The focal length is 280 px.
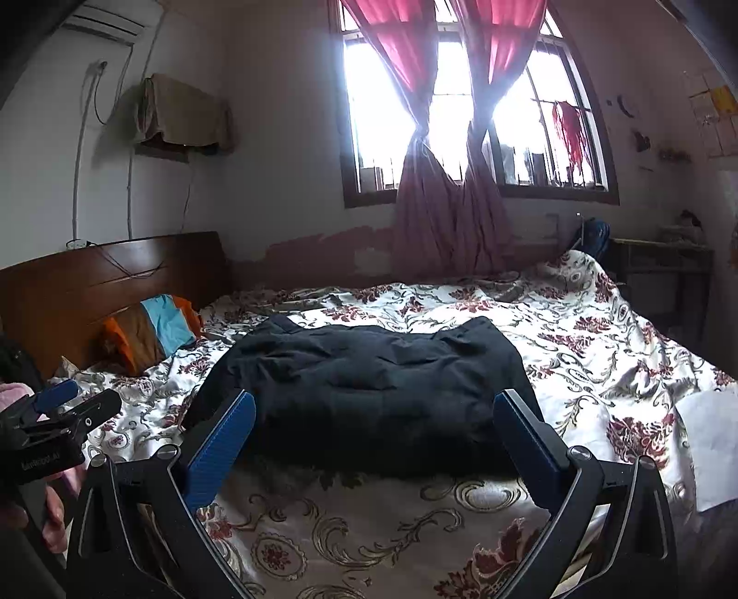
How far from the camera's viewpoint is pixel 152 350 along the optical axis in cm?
84.0

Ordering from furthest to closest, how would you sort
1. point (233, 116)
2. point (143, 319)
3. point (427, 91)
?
point (233, 116)
point (427, 91)
point (143, 319)

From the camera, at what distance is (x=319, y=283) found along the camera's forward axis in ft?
5.578

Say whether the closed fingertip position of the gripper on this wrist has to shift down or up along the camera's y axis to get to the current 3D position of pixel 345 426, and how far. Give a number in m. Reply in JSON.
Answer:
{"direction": "down", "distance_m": 0.106}

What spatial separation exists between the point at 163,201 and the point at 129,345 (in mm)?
955

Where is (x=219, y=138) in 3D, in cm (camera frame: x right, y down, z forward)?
(-104.9, -118.0, 146.8)

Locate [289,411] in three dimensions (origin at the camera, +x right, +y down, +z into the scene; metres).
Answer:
(-0.111, 0.135, 0.353)

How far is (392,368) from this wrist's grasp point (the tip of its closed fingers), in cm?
29.0

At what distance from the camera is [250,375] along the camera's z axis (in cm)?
42.9

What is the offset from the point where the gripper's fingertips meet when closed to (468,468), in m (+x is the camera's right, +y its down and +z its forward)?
(0.114, 0.153, 0.159)

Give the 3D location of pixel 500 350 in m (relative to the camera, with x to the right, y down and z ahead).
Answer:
(0.213, 0.066, 0.435)

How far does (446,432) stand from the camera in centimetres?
30.2

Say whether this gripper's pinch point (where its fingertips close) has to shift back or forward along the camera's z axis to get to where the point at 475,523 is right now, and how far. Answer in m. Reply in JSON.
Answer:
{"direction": "forward", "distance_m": 0.098}

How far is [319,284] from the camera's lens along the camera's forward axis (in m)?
1.701

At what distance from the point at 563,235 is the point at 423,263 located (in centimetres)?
86.4

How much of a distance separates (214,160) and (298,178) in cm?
74.1

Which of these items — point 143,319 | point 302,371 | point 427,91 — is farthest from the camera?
point 427,91

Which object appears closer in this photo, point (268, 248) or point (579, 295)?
point (579, 295)

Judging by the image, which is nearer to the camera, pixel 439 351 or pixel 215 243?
pixel 439 351

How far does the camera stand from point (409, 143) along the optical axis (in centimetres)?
141.5

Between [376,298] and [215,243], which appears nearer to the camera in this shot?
[376,298]

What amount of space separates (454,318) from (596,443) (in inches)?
21.85

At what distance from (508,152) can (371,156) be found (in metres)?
0.825

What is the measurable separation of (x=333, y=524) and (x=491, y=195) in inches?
60.88

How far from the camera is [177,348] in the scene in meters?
0.950

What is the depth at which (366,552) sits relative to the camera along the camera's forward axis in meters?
0.225

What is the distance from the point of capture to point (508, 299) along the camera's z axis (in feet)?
3.608
